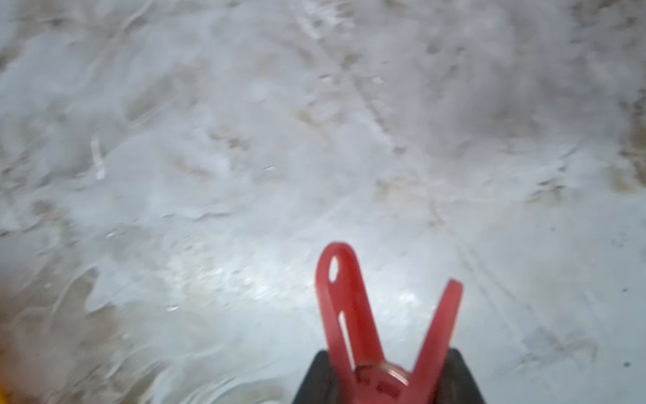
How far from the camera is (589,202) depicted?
140 millimetres

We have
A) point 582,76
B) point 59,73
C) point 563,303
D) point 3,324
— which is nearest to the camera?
point 582,76

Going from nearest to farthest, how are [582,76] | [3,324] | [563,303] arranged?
[582,76], [563,303], [3,324]

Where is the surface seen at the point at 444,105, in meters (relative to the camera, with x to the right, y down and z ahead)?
(0.045, -0.033, 0.143)

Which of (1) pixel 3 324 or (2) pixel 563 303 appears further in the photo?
(1) pixel 3 324

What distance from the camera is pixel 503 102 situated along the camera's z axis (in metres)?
0.137

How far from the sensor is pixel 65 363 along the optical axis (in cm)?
22.6

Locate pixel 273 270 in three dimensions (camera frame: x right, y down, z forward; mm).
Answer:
(-19, 25, 183)

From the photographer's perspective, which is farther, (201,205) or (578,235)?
(201,205)

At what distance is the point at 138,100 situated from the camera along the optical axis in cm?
17.4

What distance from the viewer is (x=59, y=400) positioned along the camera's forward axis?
0.234 metres

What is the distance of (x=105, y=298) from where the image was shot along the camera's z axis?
209 millimetres

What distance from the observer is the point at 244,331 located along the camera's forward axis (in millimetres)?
196

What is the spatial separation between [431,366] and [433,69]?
0.093m

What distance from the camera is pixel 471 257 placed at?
15.9 centimetres

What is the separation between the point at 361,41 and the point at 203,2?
0.061 m

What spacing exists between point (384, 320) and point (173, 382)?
10.3 cm

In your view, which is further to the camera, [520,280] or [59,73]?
[59,73]

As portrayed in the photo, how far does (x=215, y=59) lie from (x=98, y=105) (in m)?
0.054

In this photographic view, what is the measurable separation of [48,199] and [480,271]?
0.183 m

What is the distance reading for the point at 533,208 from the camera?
146 mm

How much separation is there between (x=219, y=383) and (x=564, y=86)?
18.7 centimetres

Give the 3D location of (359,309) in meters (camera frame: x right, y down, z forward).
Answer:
(0.009, 0.021, 0.094)
